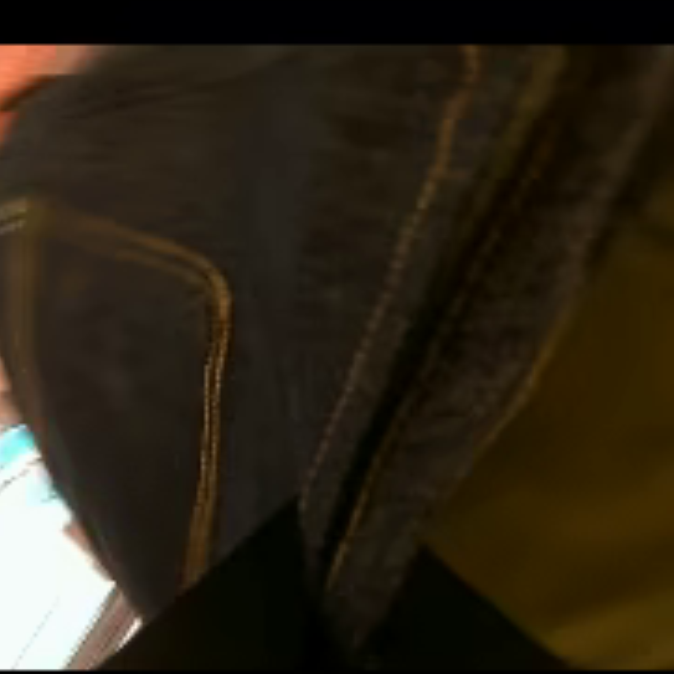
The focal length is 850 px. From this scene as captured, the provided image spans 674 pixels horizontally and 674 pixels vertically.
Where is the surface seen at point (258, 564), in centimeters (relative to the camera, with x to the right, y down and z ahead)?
(-1.2, 3.4, 12.6)

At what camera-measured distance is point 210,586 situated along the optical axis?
0.389 feet

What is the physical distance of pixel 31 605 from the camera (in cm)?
50.9

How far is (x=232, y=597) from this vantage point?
4.51 inches

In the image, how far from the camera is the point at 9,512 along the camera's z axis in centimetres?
51.1

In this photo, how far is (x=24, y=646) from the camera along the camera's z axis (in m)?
0.509

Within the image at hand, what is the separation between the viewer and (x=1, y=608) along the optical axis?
512 mm

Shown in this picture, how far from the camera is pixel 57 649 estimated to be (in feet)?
1.664

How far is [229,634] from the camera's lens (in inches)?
4.10

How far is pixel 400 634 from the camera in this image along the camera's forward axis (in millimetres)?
109
